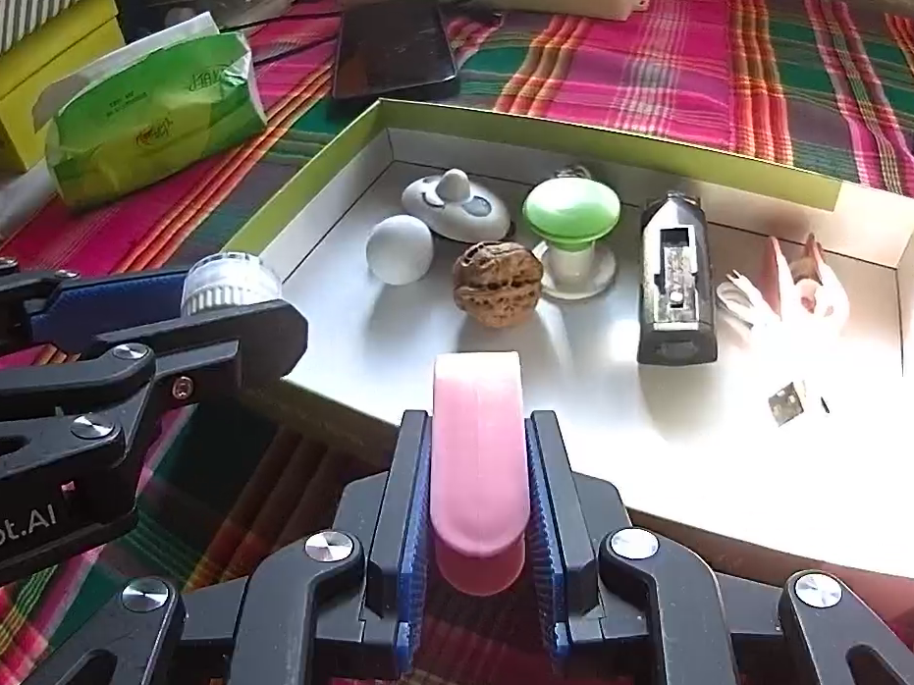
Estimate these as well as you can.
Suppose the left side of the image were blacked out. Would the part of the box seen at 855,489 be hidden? No.
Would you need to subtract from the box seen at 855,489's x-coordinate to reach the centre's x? Yes.
